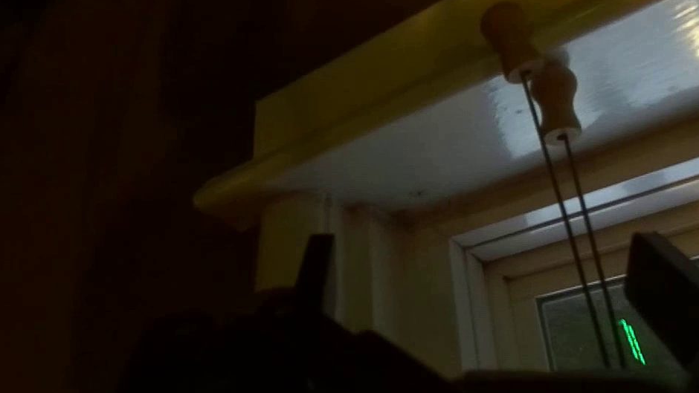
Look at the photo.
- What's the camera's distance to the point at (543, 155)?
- 28.8 cm
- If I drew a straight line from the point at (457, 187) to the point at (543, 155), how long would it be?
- 5.5 cm
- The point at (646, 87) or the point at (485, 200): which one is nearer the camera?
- the point at (646, 87)
